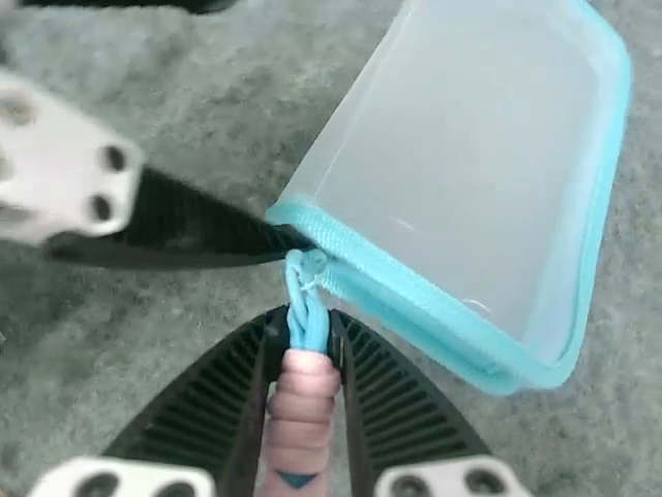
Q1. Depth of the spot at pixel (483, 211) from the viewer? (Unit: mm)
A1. 245 millimeters

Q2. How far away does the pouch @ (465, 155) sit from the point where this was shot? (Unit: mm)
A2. 249 millimeters

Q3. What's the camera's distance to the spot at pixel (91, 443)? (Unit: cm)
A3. 22.4 centimeters

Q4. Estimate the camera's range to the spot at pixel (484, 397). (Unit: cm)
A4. 25.2 centimeters

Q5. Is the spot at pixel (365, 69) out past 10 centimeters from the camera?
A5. yes

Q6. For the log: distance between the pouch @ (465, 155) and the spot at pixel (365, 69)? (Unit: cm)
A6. 7.0 centimeters

